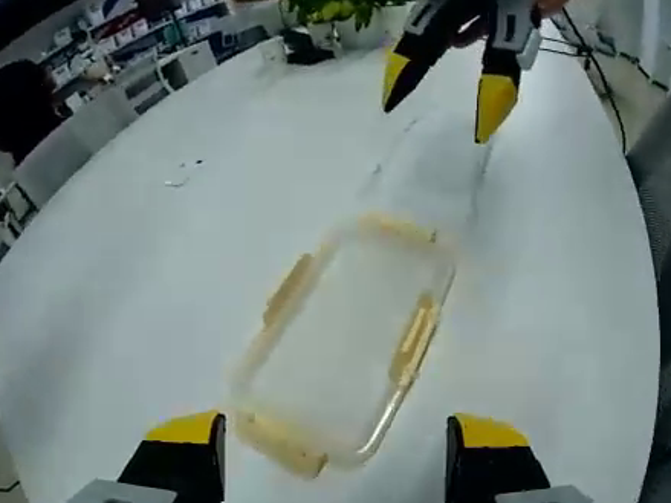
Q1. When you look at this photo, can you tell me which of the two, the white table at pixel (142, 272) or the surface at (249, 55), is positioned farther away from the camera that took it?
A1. surface at (249, 55)

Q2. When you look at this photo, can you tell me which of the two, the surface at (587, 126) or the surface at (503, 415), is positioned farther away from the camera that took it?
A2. surface at (587, 126)

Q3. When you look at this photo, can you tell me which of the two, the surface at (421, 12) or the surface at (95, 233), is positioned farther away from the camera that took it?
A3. surface at (95, 233)

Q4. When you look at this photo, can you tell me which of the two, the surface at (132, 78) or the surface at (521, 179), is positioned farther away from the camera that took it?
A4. surface at (132, 78)

